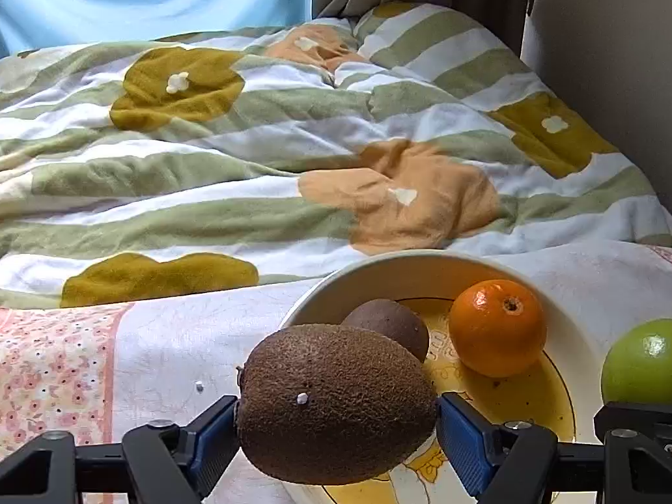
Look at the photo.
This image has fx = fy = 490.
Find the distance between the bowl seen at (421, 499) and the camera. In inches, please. 9.0 in
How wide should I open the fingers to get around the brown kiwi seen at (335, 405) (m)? 0.054 m
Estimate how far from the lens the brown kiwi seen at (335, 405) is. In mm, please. 120 mm
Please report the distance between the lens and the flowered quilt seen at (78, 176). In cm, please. 64.2 cm
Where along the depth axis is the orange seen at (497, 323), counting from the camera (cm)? 24.9 cm
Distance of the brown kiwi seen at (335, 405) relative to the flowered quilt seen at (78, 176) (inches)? 27.0 in
